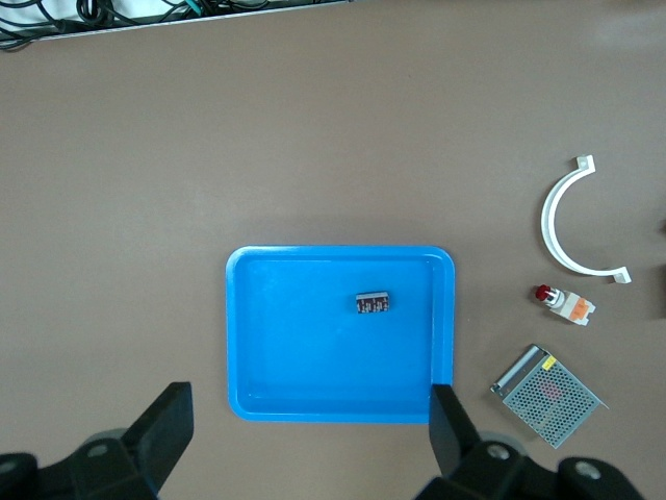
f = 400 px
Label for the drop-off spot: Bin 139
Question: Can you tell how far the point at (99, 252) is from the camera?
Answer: ~0.624 metres

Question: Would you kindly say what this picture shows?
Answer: It shows a top-down view of a robot gripper above a work surface with a blue tray and several mechanical or electrical parts.

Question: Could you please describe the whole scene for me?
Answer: A shallow blue tray sits on a plain brownish-grey surface with a small dark component inside it. To its right are a white curved piece, a small white and orange part with a red knob, and a metal box with a perforated cover. Black gripper fingers show along the bottom edge, and some dark cables are visible in the top left corner.

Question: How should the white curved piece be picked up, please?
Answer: Grip it gently around the middle of its curve so that it isn't bent.

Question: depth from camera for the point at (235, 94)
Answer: ~0.606 metres

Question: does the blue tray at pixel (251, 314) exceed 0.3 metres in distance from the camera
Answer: Yes

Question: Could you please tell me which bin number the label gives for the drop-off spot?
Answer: The label gives bin 139.

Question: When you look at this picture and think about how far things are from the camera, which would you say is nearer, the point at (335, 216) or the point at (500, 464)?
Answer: The point at (500, 464)

